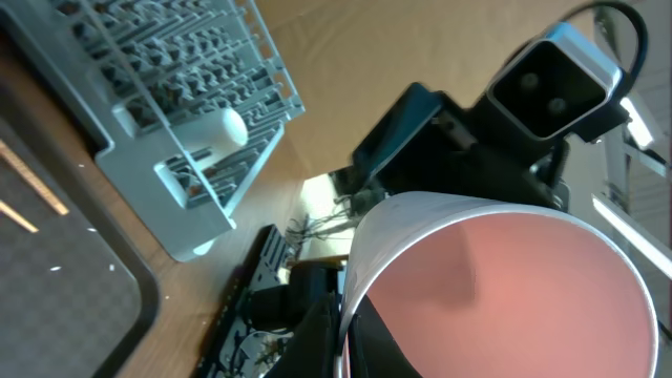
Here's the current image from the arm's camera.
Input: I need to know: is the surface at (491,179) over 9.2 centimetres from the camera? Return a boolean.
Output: true
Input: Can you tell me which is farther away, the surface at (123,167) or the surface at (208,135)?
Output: Looks like the surface at (208,135).
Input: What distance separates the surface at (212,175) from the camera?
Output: About 55 centimetres from the camera.
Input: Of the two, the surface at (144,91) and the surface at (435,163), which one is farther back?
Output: The surface at (144,91), by depth.
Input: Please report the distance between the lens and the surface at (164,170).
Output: About 39 centimetres from the camera.
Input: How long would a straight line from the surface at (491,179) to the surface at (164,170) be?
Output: My estimate is 34 centimetres.
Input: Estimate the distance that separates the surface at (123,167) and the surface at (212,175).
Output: Looks like 18 centimetres.
